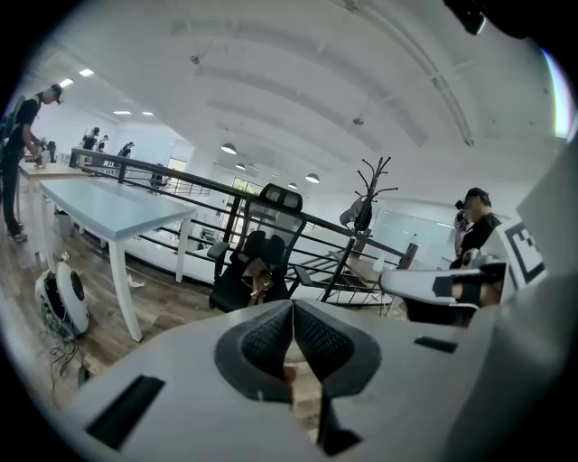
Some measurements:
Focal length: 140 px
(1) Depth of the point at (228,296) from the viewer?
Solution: 0.692 meters
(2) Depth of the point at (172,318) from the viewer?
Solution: 0.722 meters
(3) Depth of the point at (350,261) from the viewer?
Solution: 1.273 meters
